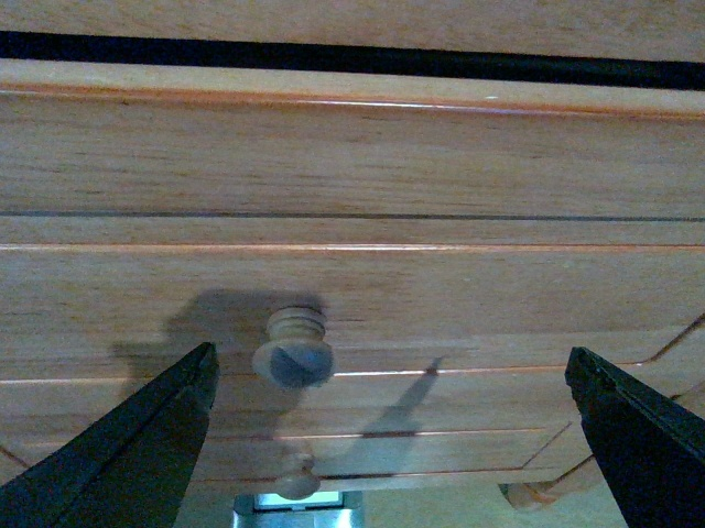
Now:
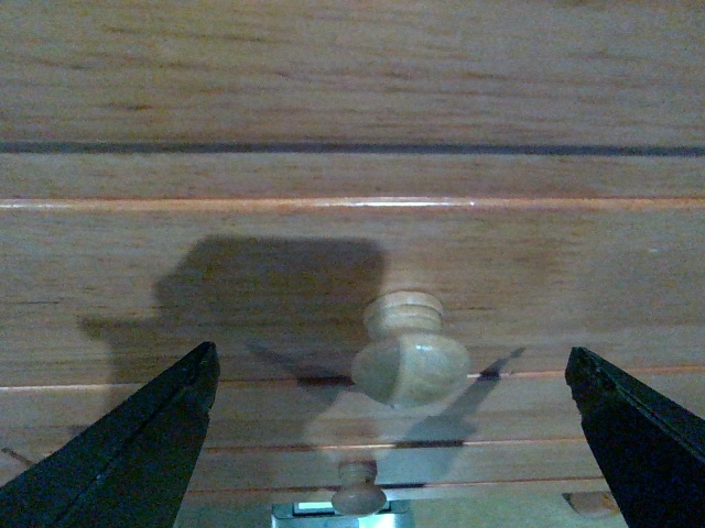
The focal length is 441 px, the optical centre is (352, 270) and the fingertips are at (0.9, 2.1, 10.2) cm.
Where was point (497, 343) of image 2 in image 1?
[377, 346]
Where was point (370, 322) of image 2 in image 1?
[270, 329]
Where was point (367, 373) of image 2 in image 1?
[264, 367]
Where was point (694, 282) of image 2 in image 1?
[507, 301]
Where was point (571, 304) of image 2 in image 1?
[421, 317]
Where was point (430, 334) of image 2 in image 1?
[304, 337]
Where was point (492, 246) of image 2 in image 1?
[349, 277]
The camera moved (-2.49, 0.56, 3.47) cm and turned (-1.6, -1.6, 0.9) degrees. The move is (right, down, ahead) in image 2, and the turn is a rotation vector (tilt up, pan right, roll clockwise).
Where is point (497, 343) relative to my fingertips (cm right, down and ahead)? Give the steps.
Same point in image 1: (377, 346)
Lens distortion: small
With the camera's turn undone = (377, 346) rotated by (1.6, 1.6, -0.9) degrees = (390, 333)
Parallax in x = 390 − 497 = -107 px
Pixels from centre = 390 − 352 = 38 px
Depth = (focal length × move right − pixels from centre × move ahead) / parallax = (441 × (-2.49) − 38 × 3.47) / (-107) = (-1098.09 − 131.86) / (-107) = -1229.95 / (-107) = 11.5 cm
Right of the camera = (x − centre x) × depth / focal length = (497 − 352) × 11.5 / 441 = 3.8 cm
Down from the camera = (y − centre y) × depth / focal length = (343 − 270) × 11.5 / 441 = 1.9 cm
Offset = (right, down, depth) − fingertips = (3.8, 1.9, 11.5) − (0.9, 2.1, 10.2) = (2.9, -0.2, 1.3) cm
Between the fingers? maybe
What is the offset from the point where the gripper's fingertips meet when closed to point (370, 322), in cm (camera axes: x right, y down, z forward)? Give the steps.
Same point in image 1: (270, 329)
Lens distortion: small
With the camera's turn undone = (270, 329) rotated by (1.6, 1.6, -0.9) degrees = (284, 317)
Parallax in x = 284 − 370 = -86 px
Pixels from centre = 284 − 352 = -68 px
Depth = (focal length × move right − pixels from centre × move ahead) / parallax = (441 × (-2.49) − (-68) × 3.47) / (-86) = (-1098.09 − (-235.96)) / (-86) = -862.13 / (-86) = 10.0 cm
Right of the camera = (x − centre x) × depth / focal length = (370 − 352) × 10.0 / 441 = 0.4 cm
Down from the camera = (y − centre y) × depth / focal length = (322 − 270) × 10.0 / 441 = 1.2 cm
Offset = (right, down, depth) − fingertips = (0.4, 1.2, 10.0) − (0.9, 2.1, 10.2) = (-0.5, -0.9, -0.2) cm
Between the fingers? yes
